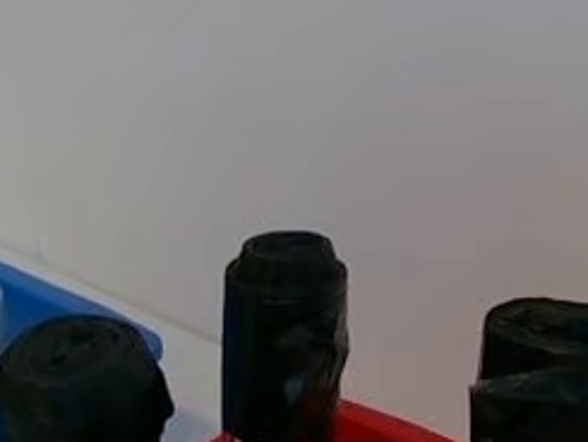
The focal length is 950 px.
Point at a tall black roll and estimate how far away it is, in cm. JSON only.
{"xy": [284, 284], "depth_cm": 29.6}
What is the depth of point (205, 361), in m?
0.555
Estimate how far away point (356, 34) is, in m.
0.451
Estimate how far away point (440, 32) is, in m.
0.426
